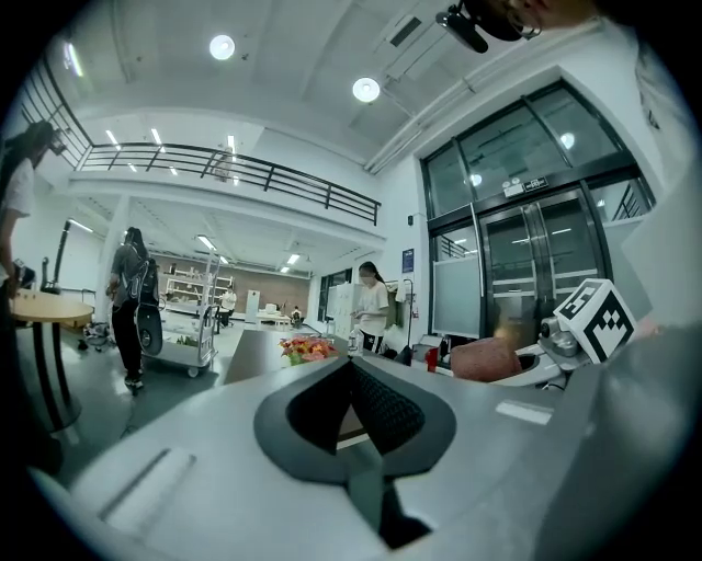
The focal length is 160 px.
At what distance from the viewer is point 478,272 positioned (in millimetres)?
2115

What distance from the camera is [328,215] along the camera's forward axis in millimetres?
3020

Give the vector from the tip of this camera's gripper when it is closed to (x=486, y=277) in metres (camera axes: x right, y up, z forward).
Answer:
(1.953, 0.047, 1.886)

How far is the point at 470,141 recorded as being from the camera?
7.472 ft

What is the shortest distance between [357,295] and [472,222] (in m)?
2.630

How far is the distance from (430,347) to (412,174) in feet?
11.052

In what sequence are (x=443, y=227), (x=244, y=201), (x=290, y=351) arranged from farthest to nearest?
(x=443, y=227)
(x=244, y=201)
(x=290, y=351)

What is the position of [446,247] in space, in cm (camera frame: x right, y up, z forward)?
(174.3, 54.7, 271.7)

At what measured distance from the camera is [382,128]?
3.053 meters

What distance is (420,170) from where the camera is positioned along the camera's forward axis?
3164 millimetres

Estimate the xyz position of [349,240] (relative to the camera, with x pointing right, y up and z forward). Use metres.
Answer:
(-0.016, 0.743, 3.282)

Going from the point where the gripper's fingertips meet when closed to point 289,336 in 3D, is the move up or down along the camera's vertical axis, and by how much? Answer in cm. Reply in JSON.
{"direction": "down", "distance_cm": 39.3}

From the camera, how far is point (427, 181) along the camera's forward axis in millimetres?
3134

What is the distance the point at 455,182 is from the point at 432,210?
721mm

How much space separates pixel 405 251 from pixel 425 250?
0.384 m

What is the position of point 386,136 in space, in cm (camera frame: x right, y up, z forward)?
(88.2, 341.8, 325.0)

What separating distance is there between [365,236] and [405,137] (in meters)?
2.441

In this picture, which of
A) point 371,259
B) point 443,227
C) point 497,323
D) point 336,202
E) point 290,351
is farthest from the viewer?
point 371,259

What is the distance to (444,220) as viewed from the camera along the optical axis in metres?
2.653

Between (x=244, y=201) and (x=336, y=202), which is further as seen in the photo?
(x=336, y=202)

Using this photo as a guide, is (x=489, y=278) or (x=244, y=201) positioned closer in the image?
(x=489, y=278)

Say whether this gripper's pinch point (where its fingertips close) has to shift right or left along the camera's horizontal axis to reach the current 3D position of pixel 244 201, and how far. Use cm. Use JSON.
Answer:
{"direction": "left", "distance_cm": 177.1}

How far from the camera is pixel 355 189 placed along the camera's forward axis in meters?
3.696

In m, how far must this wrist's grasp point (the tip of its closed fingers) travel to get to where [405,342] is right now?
2.874

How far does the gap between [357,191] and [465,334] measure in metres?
3.682

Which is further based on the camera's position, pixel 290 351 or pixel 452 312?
pixel 452 312

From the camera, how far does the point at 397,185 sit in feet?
11.331
